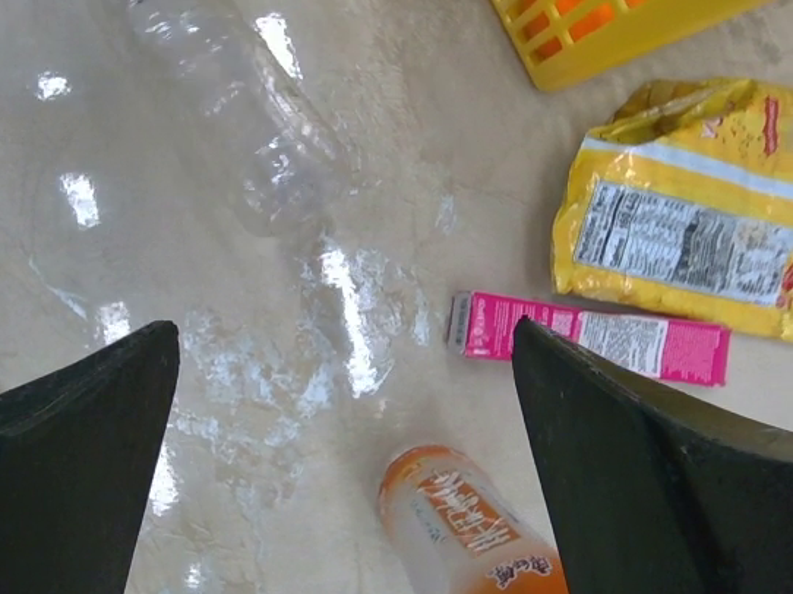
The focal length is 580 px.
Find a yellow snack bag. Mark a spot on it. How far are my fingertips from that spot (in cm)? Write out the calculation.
Where the fingertips would meet: at (342, 332), depth: about 14.9 cm
Yellow snack bag: at (679, 221), depth: about 33.3 cm
Ahead = object depth - fingertip depth = 33.3 - 14.9 = 18.4 cm
Right of the fingertips: about 19.4 cm
Down from the fingertips: about -4.2 cm
Distance = sqrt(ahead^2 + right^2 + down^2) = sqrt(18.4^2 + 19.4^2 + (-4.2)^2) = 27.1 cm
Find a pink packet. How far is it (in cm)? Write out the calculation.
Pixel: (663, 348)
Edges: (450, 322), (726, 356)
Size in the image = sqrt((726 - 450)^2 + (356 - 322)^2) = 278 px
Real size: about 16.8 cm
Distance from the camera = focal length * real size / size in the image = 580 * 16.8 / 278 = 35.1 cm
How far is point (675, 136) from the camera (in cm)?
32.4
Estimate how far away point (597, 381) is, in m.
0.100
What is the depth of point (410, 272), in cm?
35.0
